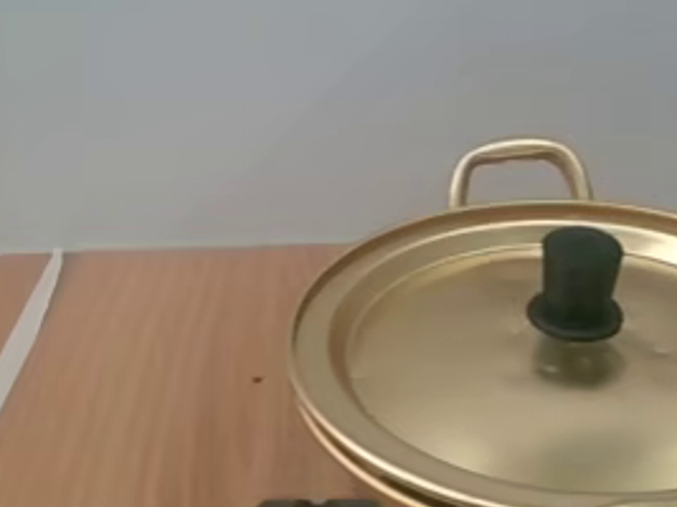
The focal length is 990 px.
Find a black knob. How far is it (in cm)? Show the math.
Pixel: (574, 310)
Edges: (575, 226), (575, 340)
Size in pixels = 340 − 226 = 114 px
Actual size ≈ 3.2 cm
Distance = focal length × actual size ÷ size in pixels = 990 × 3.2 ÷ 114 = 27.8 cm
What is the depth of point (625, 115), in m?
0.47
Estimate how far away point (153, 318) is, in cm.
43.6
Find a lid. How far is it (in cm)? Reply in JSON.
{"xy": [642, 358], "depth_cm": 27.1}
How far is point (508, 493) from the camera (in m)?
0.23
